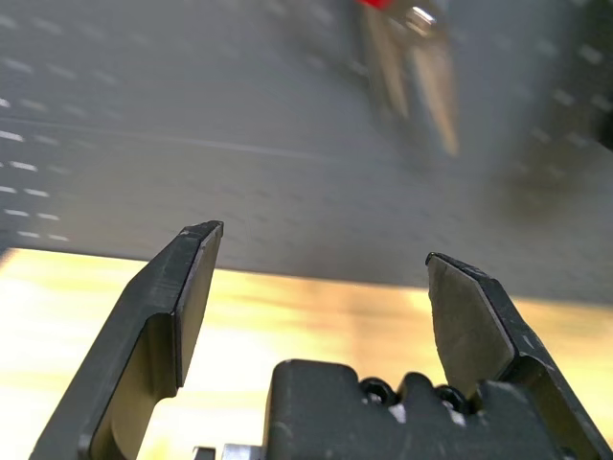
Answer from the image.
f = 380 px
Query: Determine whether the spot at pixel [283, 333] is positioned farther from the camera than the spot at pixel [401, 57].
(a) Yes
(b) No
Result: (a) Yes
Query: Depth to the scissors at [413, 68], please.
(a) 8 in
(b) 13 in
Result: (a) 8 in
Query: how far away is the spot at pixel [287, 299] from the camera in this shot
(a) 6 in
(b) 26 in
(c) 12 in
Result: (c) 12 in
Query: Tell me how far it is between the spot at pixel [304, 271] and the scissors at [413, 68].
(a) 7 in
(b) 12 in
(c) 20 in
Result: (a) 7 in
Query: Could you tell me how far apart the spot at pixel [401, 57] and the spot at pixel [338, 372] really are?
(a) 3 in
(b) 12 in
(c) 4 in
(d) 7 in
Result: (d) 7 in
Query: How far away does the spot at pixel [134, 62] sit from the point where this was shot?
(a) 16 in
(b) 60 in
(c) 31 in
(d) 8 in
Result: (d) 8 in
